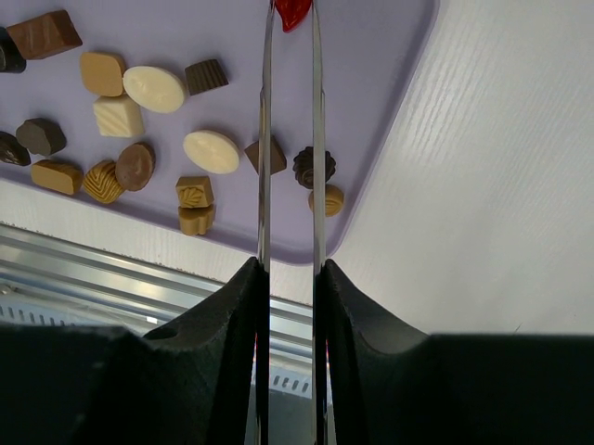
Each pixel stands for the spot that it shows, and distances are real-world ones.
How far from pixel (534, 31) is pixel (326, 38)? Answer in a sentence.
Taking depth into account, pixel (326, 38) and pixel (534, 31) are 4.6 in apart.
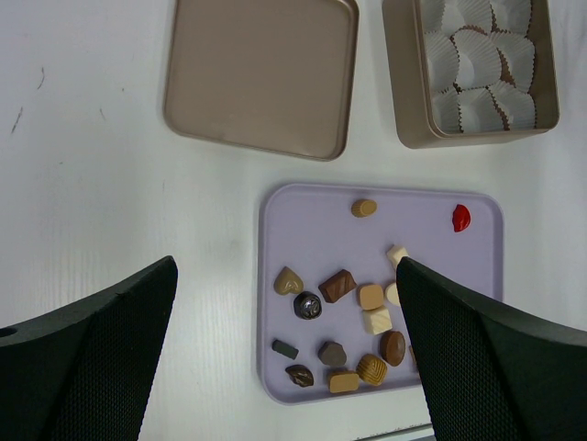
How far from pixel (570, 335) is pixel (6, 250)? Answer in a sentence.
Taking depth into account, pixel (6, 250) and pixel (570, 335) are 14.4 in apart.
